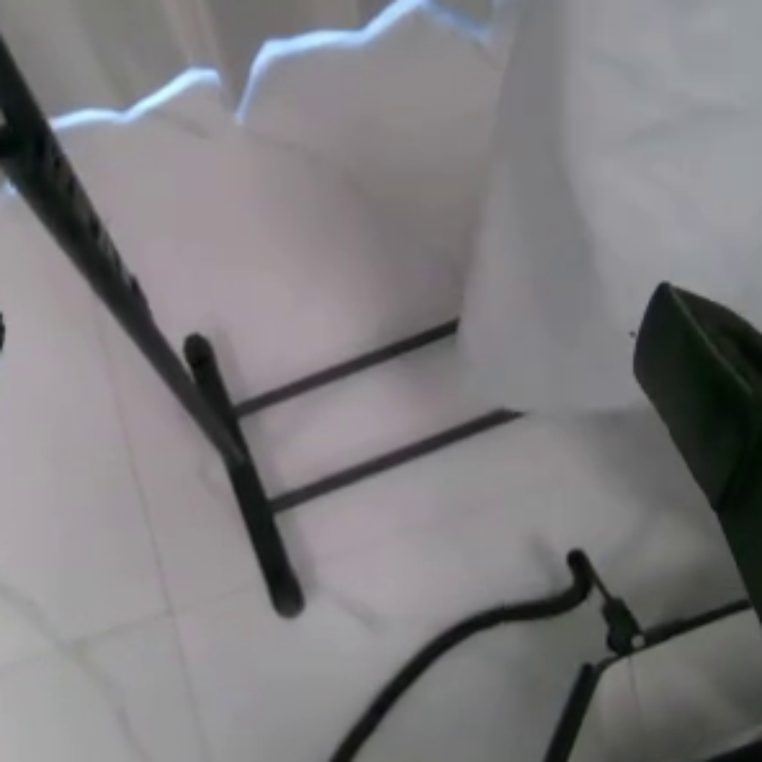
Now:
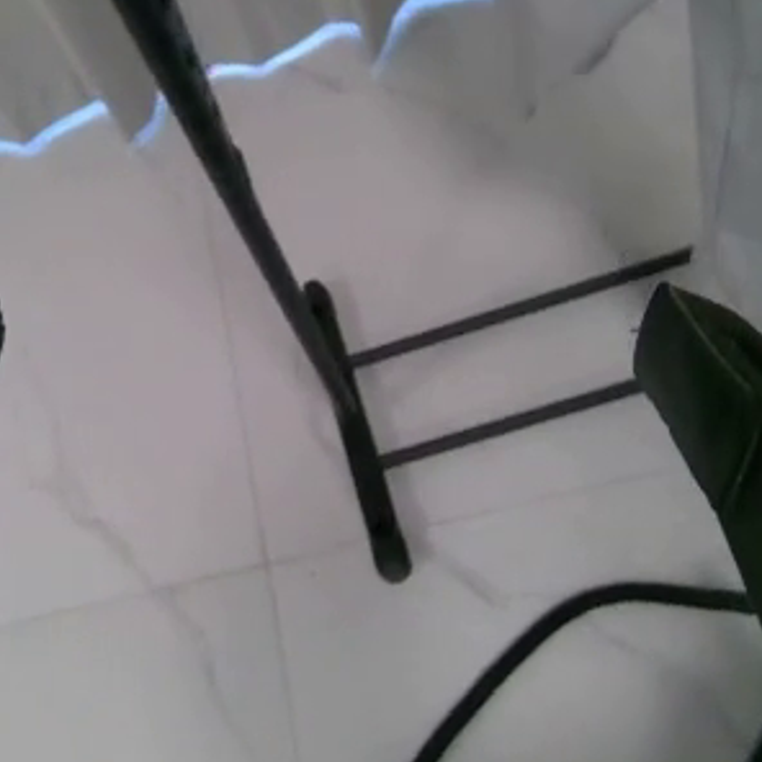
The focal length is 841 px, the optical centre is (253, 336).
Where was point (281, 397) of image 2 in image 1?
[172, 449]
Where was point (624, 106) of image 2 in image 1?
[466, 154]
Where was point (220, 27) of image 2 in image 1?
[80, 74]
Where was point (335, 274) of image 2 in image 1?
[214, 324]
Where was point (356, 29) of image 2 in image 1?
[216, 76]
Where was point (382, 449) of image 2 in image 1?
[270, 494]
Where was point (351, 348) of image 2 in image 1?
[235, 398]
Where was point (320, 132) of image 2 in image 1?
[188, 180]
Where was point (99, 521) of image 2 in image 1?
[2, 584]
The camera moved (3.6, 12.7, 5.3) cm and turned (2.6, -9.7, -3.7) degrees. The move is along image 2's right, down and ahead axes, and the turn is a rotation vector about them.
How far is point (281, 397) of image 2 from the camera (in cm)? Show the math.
In image 1: (172, 449)
Lens distortion: small
With the camera's turn undone = (172, 449) rotated by (-2.6, 9.7, 3.7) degrees = (306, 487)
Parallax in y = 487 - 397 = 90 px
Pixels from centre = 487 - 336 = 151 px
Depth = (focal length * move down - pixels from centre * move ahead) / parallax = (841 * 12.7 - 151 * 5.3) / 90 = (10680.7 - 800.3) / 90 = 9880.4 / 90 = 109.8 cm
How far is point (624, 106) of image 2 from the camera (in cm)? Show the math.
In image 1: (466, 154)
Lens distortion: small
With the camera's turn undone = (466, 154) rotated by (-2.6, 9.7, 3.7) degrees = (634, 203)
Parallax in y = 203 - 106 = 97 px
Pixels from centre = 203 - 336 = -133 px
Depth = (focal length * move down - pixels from centre * move ahead) / parallax = (841 * 12.7 - (-133) * 5.3) / 97 = (10680.7 - (-704.9)) / 97 = 11385.6 / 97 = 117.4 cm
